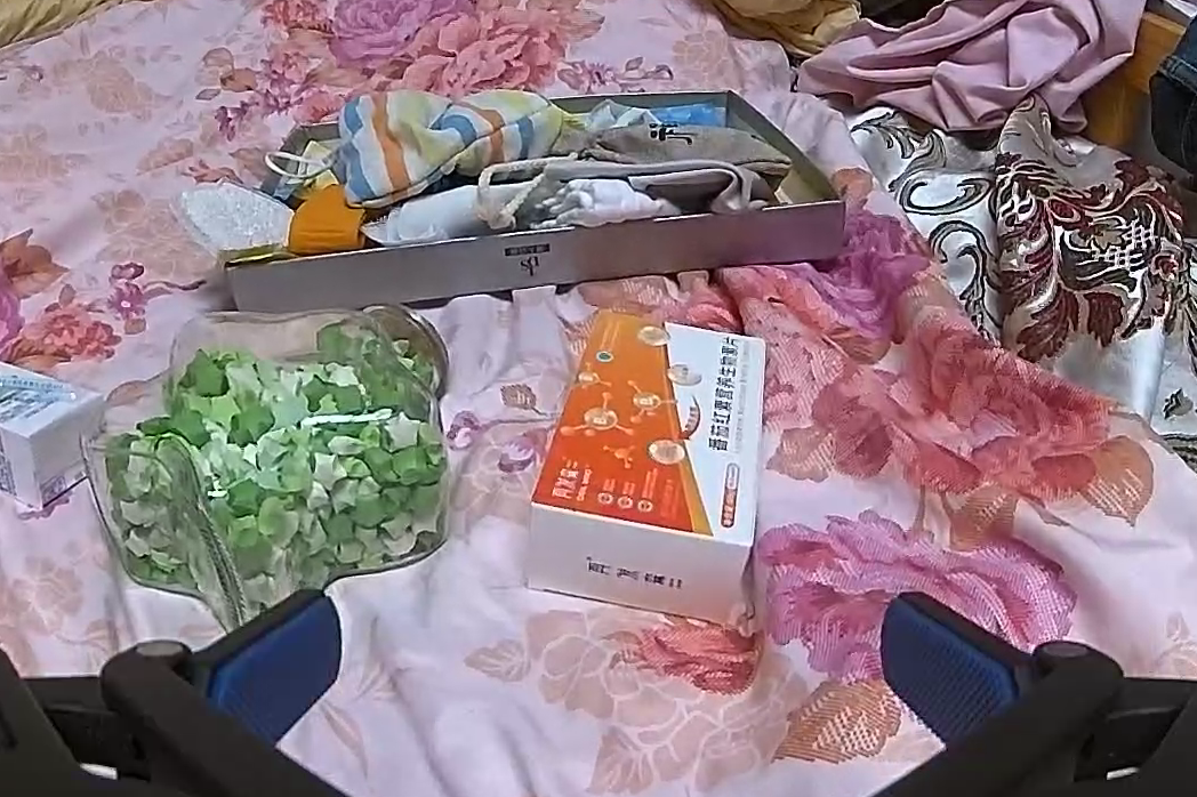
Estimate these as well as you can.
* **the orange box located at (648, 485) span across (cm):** 7.6
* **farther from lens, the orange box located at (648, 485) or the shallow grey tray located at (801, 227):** shallow grey tray
